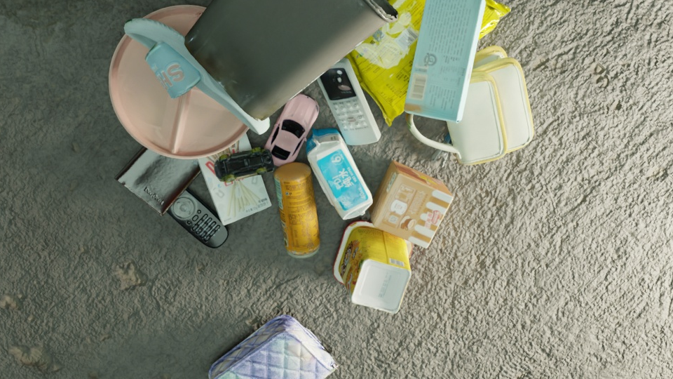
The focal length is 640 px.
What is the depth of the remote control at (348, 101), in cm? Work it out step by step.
Edges: (334, 65), (368, 144)
Real span across the view ≈ 13.1 cm
Span in pixels = √((368 - 334)² + (144 - 65)²) = 86 px
Distance from the camera = focal length · real span / span in pixels = 640 · 13.1 / 86 = 97.5 cm
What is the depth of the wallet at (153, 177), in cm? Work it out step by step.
Edges: (195, 159), (153, 208)
Real span across the view ≈ 10.2 cm
Span in pixels = √((195 - 153)² + (208 - 159)²) = 65 px
Distance from the camera = focal length · real span / span in pixels = 640 · 10.2 / 65 = 100.4 cm
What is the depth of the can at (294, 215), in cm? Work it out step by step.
Edges: (290, 162), (304, 258)
Real span across the view ≈ 15.1 cm
Span in pixels = √((304 - 290)² + (258 - 162)²) = 97 px
Distance from the camera = focal length · real span / span in pixels = 640 · 15.1 / 97 = 99.6 cm
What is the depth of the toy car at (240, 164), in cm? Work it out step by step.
Edges: (214, 171), (272, 157)
Real span across the view ≈ 9.1 cm
Span in pixels = √((272 - 214)² + (171 - 157)²) = 60 px
Distance from the camera = focal length · real span / span in pixels = 640 · 9.1 / 60 = 97.1 cm
